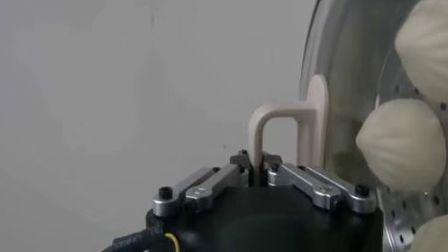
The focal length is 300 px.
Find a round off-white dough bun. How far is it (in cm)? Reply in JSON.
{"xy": [401, 144], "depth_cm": 22.1}
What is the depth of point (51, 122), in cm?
53.8
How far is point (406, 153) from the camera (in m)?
0.22
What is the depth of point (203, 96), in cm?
53.6
